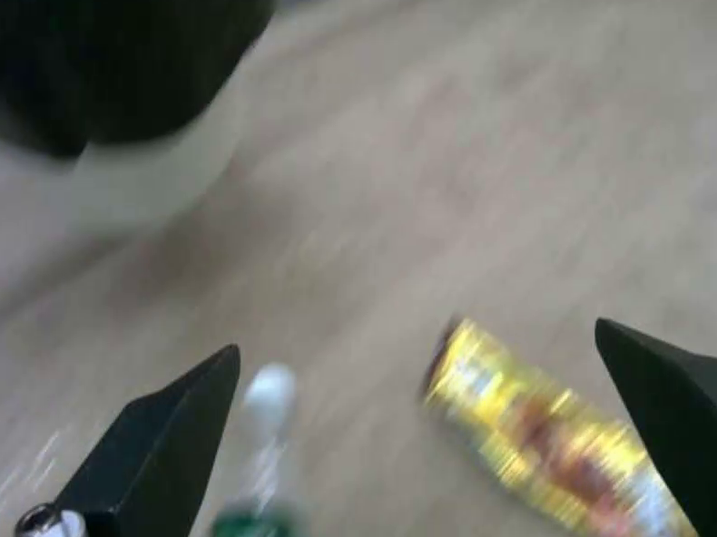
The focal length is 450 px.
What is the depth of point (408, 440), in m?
0.339
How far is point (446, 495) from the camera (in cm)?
31.4
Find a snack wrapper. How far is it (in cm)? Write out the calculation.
Pixel: (573, 463)
Edges: (541, 511), (604, 417)
Apparent size = sqrt((604 - 541)**2 + (511 - 417)**2) = 113 px
True size ~ 7.6 cm
Distance from the camera = focal length * true size / apparent size = 450 * 7.6 / 113 = 30.3 cm
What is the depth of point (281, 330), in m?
0.405
